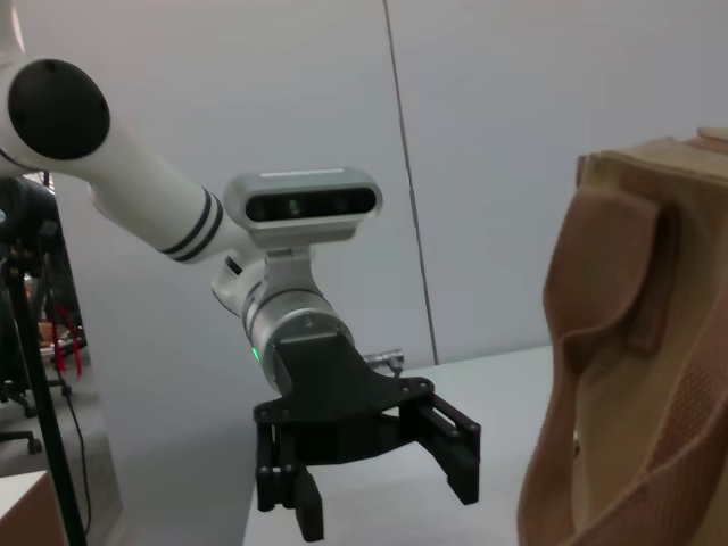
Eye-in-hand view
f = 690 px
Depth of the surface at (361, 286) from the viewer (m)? 0.818 meters
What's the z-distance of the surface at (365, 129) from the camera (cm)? 79.2 centimeters
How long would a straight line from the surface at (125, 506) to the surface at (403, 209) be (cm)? 48.7 centimeters
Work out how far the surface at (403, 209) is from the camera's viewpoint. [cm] 80.9 centimeters
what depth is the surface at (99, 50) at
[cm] 75.6 centimeters
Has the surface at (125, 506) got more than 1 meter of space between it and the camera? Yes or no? no
